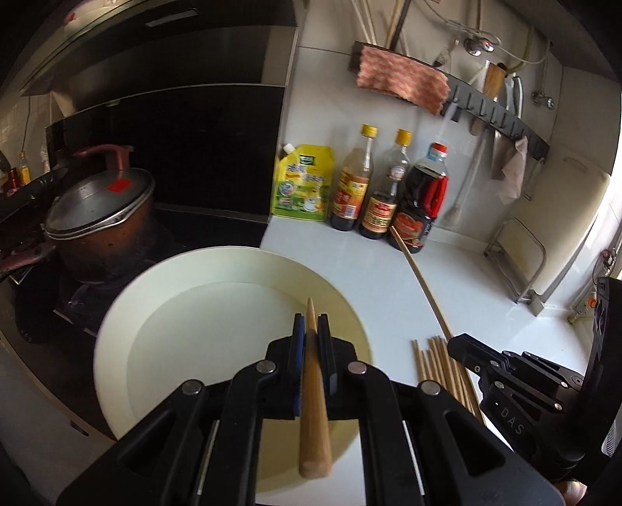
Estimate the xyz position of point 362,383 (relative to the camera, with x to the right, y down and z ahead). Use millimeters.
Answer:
(17, 41, 70)

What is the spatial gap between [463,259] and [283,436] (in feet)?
2.040

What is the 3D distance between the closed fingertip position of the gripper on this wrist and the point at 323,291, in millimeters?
168

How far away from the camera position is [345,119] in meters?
0.456

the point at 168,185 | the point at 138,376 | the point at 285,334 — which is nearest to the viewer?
the point at 138,376

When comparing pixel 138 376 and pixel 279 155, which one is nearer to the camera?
pixel 138 376

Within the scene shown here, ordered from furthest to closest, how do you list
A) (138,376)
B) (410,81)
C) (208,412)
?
(410,81) → (138,376) → (208,412)

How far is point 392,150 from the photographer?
0.438 m

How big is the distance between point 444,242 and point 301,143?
0.475 metres

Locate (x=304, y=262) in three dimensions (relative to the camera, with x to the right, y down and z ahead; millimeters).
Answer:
(-11, 2, 437)

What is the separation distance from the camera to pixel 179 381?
206 mm

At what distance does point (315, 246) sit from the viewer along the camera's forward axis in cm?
48.4

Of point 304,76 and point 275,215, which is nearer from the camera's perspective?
point 304,76

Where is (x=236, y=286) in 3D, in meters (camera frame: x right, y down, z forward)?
(-0.106, 0.036, 0.327)

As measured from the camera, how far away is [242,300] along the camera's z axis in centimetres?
31.2

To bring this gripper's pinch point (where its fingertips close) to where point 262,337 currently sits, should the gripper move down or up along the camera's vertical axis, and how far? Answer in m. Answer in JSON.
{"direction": "down", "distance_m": 0.058}

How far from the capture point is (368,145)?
43.7 cm

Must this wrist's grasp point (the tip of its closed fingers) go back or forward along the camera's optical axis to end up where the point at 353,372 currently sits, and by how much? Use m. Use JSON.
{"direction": "back", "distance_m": 0.055}

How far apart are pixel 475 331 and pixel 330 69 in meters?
0.611

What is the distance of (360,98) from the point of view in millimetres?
423

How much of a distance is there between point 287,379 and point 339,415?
0.86 inches

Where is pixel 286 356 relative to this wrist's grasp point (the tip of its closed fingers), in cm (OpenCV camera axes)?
(-0.9, 0.3, -4.3)

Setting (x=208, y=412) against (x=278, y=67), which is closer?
(x=208, y=412)

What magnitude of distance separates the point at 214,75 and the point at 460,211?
672 mm

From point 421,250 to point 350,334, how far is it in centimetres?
38.9

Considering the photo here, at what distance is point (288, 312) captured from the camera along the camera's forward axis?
31.2 cm

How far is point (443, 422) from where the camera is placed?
4.8cm
